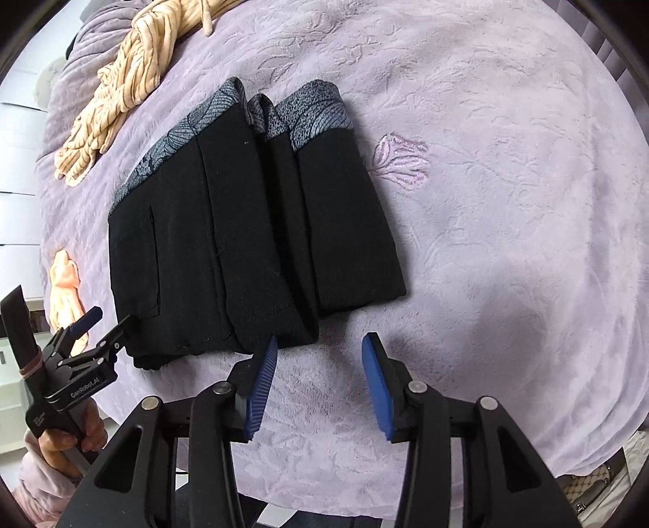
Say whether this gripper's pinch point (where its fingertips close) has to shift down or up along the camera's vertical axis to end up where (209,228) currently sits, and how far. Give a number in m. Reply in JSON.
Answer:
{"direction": "up", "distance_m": 0.064}

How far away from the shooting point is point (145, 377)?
0.747 ft

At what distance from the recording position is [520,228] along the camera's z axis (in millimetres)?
115

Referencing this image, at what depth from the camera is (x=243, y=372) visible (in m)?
0.09

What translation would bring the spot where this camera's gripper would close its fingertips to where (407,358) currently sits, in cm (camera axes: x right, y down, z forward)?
(4.9, 1.2, 0.2)

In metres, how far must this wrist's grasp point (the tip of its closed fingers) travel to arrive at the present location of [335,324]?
0.02

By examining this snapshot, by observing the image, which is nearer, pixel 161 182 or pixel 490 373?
pixel 490 373

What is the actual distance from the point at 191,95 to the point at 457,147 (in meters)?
0.29

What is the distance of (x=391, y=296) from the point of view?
0.426 ft

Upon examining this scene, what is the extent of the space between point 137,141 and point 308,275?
1.187 ft

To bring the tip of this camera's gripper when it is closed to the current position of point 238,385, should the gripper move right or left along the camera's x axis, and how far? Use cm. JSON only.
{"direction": "left", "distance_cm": 2.9}

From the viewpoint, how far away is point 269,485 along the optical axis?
0.500ft

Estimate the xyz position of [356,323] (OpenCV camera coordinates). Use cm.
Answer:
(2.1, 2.9, 14.4)

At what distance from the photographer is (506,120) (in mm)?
114

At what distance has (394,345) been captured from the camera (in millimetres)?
135

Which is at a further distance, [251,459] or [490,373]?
[251,459]

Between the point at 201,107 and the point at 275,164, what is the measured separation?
0.07 meters

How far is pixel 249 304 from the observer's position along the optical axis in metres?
0.13

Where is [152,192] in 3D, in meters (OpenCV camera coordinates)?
(-0.134, -0.065, 0.160)

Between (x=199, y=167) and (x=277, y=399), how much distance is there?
16.2 cm

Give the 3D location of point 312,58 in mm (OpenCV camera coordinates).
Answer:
(-6, -187, 157)

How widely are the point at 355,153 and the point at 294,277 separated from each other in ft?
0.25

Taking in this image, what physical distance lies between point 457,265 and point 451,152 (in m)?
0.07

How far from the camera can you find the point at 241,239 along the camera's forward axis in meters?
0.13
